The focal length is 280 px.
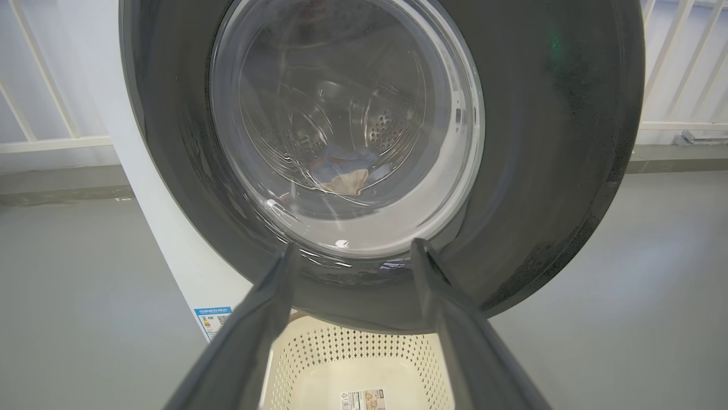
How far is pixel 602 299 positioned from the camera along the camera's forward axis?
2.173 ft

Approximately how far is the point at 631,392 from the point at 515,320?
219 millimetres

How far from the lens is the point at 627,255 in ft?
2.64

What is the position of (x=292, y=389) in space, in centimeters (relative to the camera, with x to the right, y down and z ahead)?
(-12.2, 33.6, 47.7)

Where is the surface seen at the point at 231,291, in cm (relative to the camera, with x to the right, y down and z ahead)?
(-22.9, 16.3, 48.2)

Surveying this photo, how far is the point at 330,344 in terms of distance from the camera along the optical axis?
1.704 ft

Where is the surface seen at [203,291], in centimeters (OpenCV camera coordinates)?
(-27.6, 16.1, 47.5)

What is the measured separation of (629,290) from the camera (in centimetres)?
68.0

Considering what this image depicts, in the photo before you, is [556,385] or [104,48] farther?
[556,385]

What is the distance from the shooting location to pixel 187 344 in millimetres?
568

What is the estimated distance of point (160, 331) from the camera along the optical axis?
23.42 inches

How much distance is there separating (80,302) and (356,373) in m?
0.71

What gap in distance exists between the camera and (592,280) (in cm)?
72.1

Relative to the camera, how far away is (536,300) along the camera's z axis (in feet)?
2.18

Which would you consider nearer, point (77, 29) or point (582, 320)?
point (77, 29)

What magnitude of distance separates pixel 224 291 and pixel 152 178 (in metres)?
0.23

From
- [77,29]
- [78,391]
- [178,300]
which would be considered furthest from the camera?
[178,300]

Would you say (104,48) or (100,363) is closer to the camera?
(104,48)

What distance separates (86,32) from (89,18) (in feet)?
0.05

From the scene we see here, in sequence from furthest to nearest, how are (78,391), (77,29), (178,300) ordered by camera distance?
(178,300), (78,391), (77,29)

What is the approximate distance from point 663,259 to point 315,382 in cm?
104.0

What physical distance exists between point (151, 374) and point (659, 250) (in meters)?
1.39

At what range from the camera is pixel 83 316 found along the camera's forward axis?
0.61 m
